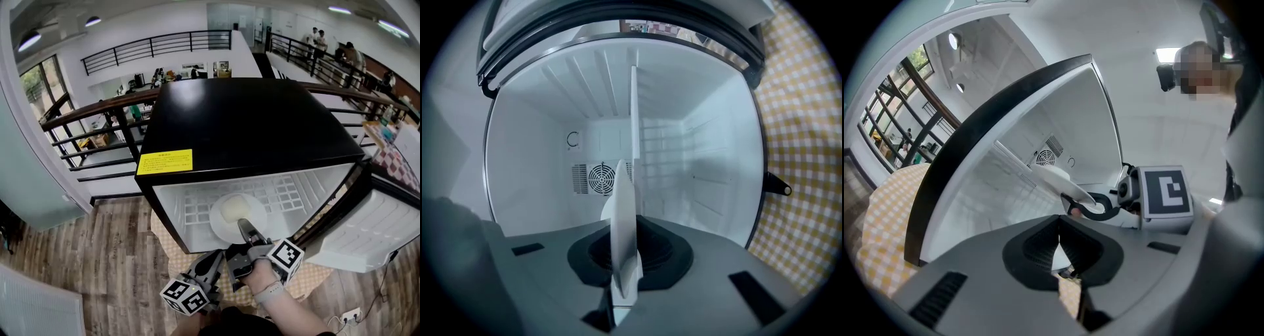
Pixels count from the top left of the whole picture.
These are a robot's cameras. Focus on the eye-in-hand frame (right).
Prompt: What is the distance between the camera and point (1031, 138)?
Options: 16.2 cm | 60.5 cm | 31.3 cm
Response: 31.3 cm

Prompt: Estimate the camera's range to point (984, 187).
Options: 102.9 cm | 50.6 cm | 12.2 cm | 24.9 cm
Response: 24.9 cm

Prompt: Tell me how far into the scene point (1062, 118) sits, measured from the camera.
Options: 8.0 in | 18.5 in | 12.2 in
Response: 12.2 in

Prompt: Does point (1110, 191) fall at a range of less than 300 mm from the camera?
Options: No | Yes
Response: Yes

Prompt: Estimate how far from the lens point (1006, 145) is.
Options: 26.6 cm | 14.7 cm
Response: 26.6 cm

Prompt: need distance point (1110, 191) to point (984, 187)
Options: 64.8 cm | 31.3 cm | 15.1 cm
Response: 31.3 cm

